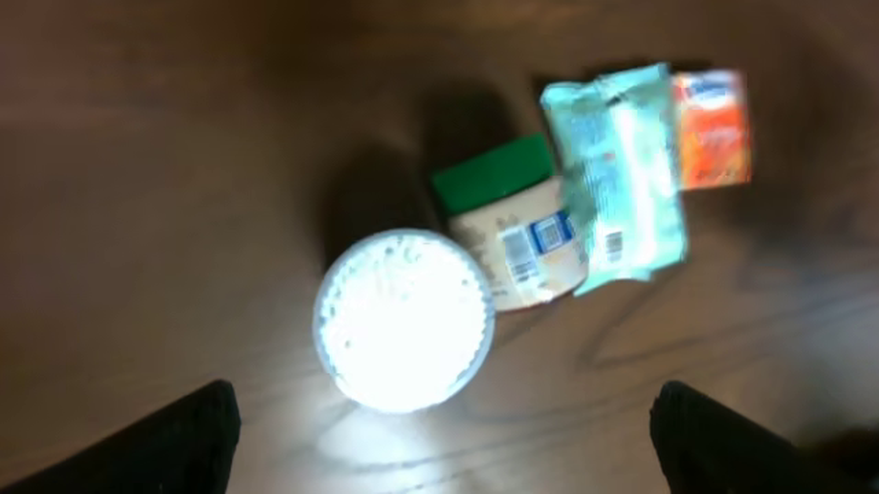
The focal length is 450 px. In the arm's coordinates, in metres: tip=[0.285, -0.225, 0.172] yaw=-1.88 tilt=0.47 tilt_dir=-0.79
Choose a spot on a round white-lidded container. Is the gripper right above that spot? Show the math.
Round white-lidded container: pixel (405, 320)
Where the gripper would land: (388, 319)
Error right in the picture ≈ 0.008 m
Error up in the picture ≈ -0.001 m
Picture right, in the arm's axes = (cos(yaw), sin(yaw)) = (cos(-1.88), sin(-1.88)) = (-0.304, -0.953)
Picture up, in the arm's axes = (-sin(yaw), cos(yaw)) = (0.953, -0.304)
Move = error right * picture right + error up * picture up = 0.008 * (-0.304, -0.953) + (-0.001) * (0.953, -0.304) = (-0.003, -0.007) m
New position = tip + move = (0.285, -0.225) + (-0.003, -0.007) = (0.282, -0.232) m
Length of the move = sqrt((-0.003)^2 + (-0.007)^2) = 0.008 m
Lined up (within 0.02 m)? 0.008 < 0.02, so yes
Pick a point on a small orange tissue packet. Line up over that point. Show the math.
Small orange tissue packet: pixel (712, 129)
Where the gripper would land: (388, 319)
Error right in the picture ≈ 0.206 m
Error up in the picture ≈ 0.102 m
Picture right, in the arm's axes = (cos(yaw), sin(yaw)) = (cos(-1.88), sin(-1.88)) = (-0.304, -0.953)
Picture up, in the arm's axes = (-sin(yaw), cos(yaw)) = (0.953, -0.304)
Move = error right * picture right + error up * picture up = 0.206 * (-0.304, -0.953) + 0.102 * (0.953, -0.304) = (0.035, -0.227) m
New position = tip + move = (0.285, -0.225) + (0.035, -0.227) = (0.320, -0.452) m
Length of the move = sqrt(0.035^2 + (-0.227)^2) = 0.230 m
Lined up already (within 0.02 m)? 0.230 >= 0.02, so no
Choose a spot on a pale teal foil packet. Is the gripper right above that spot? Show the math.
Pale teal foil packet: pixel (614, 173)
Where the gripper would land: (388, 319)
Error right in the picture ≈ 0.143 m
Error up in the picture ≈ 0.073 m
Picture right, in the arm's axes = (cos(yaw), sin(yaw)) = (cos(-1.88), sin(-1.88)) = (-0.304, -0.953)
Picture up, in the arm's axes = (-sin(yaw), cos(yaw)) = (0.953, -0.304)
Move = error right * picture right + error up * picture up = 0.143 * (-0.304, -0.953) + 0.073 * (0.953, -0.304) = (0.026, -0.158) m
New position = tip + move = (0.285, -0.225) + (0.026, -0.158) = (0.311, -0.383) m
Length of the move = sqrt(0.026^2 + (-0.158)^2) = 0.160 m
Lined up (within 0.02 m)? 0.160 >= 0.02, so no
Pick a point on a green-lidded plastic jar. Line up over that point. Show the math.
Green-lidded plastic jar: pixel (515, 225)
Where the gripper would land: (388, 319)
Error right in the picture ≈ 0.064 m
Error up in the picture ≈ 0.040 m
Picture right, in the arm's axes = (cos(yaw), sin(yaw)) = (cos(-1.88), sin(-1.88)) = (-0.304, -0.953)
Picture up, in the arm's axes = (-sin(yaw), cos(yaw)) = (0.953, -0.304)
Move = error right * picture right + error up * picture up = 0.064 * (-0.304, -0.953) + 0.040 * (0.953, -0.304) = (0.019, -0.073) m
New position = tip + move = (0.285, -0.225) + (0.019, -0.073) = (0.304, -0.298) m
Length of the move = sqrt(0.019^2 + (-0.073)^2) = 0.075 m
Lined up already (within 0.02 m)? 0.075 >= 0.02, so no
